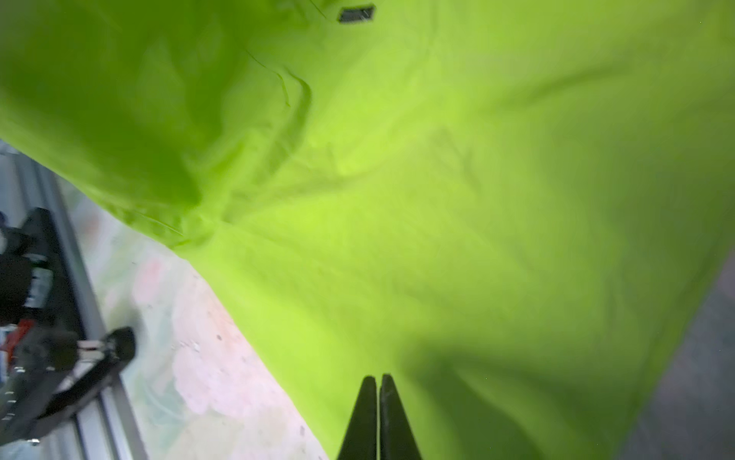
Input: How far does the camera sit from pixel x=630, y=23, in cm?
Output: Somewhere near 13 centimeters.
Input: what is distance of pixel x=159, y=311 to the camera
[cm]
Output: The camera is 21 centimeters from pixel x=159, y=311.
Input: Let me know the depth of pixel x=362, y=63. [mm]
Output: Its depth is about 180 millimeters.
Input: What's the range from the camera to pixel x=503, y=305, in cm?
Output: About 12 centimeters from the camera.
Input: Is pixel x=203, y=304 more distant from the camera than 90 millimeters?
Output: yes
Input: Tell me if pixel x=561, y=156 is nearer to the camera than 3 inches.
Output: no
